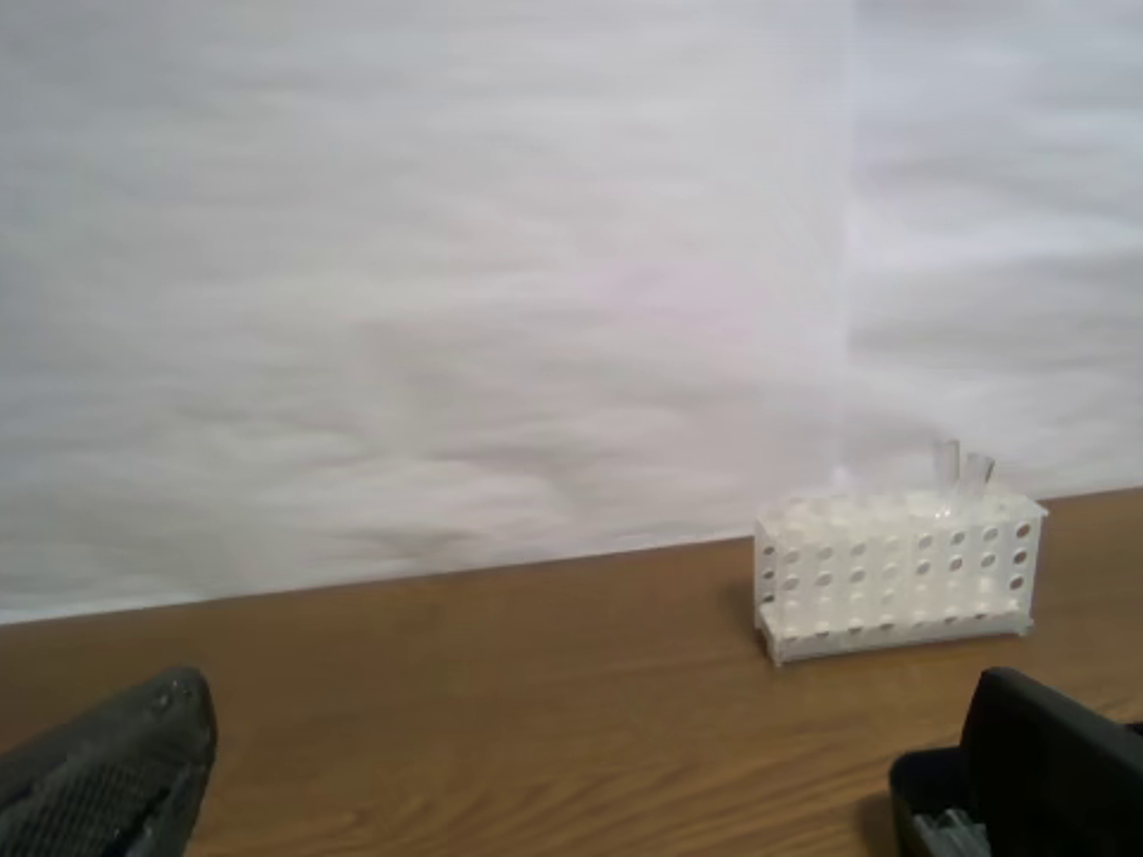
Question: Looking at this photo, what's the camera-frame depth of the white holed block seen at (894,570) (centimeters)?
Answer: 50.7

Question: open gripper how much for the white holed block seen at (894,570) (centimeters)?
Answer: 10.0

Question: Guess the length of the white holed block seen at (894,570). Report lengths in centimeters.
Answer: 18.6

